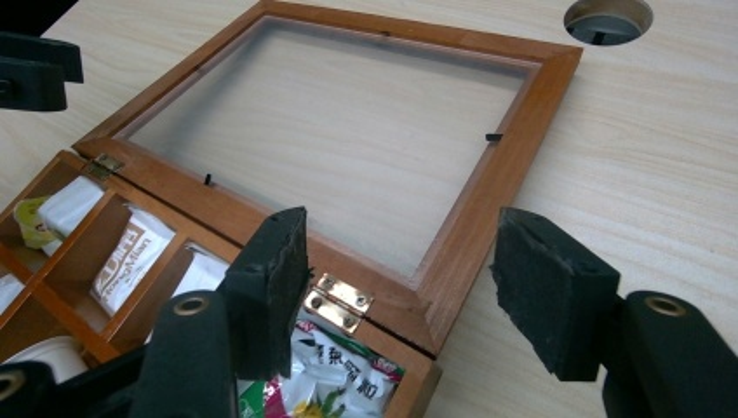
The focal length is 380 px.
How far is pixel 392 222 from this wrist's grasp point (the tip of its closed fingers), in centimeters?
10.1

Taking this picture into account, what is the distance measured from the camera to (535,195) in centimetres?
20.1

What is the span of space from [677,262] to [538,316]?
0.14m

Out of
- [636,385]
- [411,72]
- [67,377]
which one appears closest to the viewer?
[636,385]

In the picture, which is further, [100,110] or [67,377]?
[100,110]

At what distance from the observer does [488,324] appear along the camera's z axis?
0.587 feet

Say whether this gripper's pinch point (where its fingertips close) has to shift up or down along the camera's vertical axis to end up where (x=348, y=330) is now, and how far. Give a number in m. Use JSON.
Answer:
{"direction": "down", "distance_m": 0.039}

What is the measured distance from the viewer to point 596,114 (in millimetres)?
213

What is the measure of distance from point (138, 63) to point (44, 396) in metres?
0.38

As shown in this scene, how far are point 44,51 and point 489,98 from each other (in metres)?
0.27

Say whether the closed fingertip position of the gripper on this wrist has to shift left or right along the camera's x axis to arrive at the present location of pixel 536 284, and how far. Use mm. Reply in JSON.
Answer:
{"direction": "right", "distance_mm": 27}

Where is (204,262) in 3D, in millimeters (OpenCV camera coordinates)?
(-78, 25, 179)

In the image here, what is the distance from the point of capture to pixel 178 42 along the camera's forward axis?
351 mm

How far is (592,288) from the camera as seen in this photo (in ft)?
0.22

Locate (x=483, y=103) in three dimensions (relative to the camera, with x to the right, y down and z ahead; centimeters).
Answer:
(7.1, -6.5, 23.5)

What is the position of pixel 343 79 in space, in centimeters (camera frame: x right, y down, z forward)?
(-1.8, -9.4, 27.5)

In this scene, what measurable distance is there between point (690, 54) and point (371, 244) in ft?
0.69

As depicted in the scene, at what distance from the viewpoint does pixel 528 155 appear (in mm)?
176

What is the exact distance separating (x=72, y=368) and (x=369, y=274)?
16.5 cm

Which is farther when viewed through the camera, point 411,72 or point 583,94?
point 411,72

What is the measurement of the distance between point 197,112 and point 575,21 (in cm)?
28.2

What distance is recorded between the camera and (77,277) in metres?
0.20

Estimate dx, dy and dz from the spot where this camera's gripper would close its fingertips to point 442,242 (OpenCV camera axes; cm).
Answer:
(2.2, 0.8, 4.6)

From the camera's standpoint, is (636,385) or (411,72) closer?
(636,385)

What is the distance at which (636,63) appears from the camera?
0.22 metres

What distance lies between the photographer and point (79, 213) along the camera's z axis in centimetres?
21.6

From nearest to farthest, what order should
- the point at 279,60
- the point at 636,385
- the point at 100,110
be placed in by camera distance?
the point at 636,385
the point at 279,60
the point at 100,110
